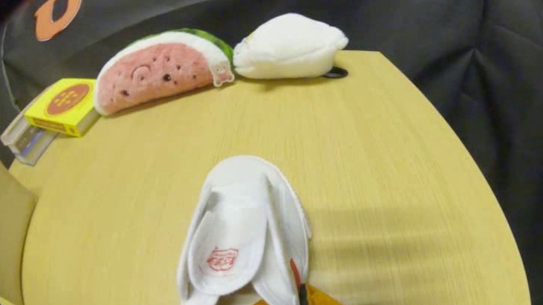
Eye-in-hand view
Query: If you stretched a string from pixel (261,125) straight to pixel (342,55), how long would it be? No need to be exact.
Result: 0.33 m
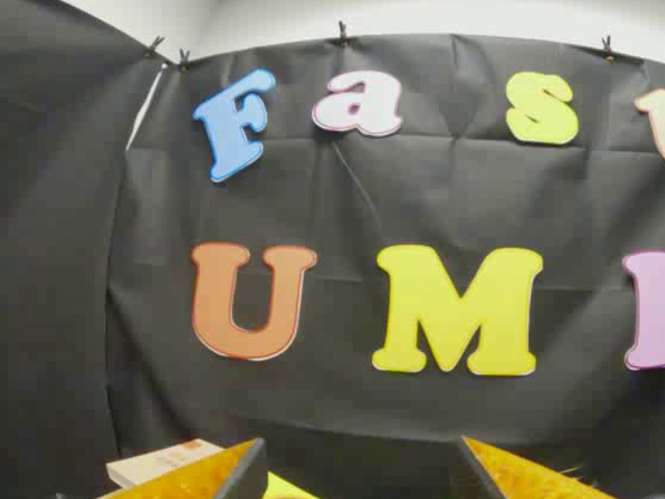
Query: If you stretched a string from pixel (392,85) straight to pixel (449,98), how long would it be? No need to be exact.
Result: 0.15 m
